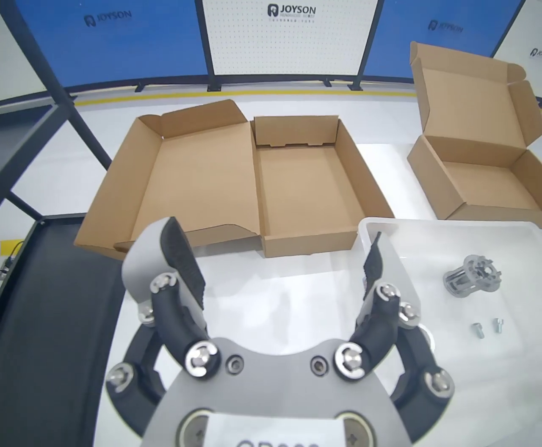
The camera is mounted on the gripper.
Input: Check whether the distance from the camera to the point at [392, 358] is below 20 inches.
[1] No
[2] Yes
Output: [2] Yes
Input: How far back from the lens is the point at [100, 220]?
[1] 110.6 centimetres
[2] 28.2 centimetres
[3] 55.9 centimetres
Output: [2] 28.2 centimetres
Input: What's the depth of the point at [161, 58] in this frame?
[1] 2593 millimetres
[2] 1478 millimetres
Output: [2] 1478 millimetres
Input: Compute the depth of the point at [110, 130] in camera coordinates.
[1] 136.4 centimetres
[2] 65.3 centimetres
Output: [1] 136.4 centimetres
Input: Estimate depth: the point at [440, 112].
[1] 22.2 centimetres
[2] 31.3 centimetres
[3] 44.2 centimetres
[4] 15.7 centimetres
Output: [3] 44.2 centimetres
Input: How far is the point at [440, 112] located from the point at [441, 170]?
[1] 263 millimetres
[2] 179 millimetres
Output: [2] 179 millimetres
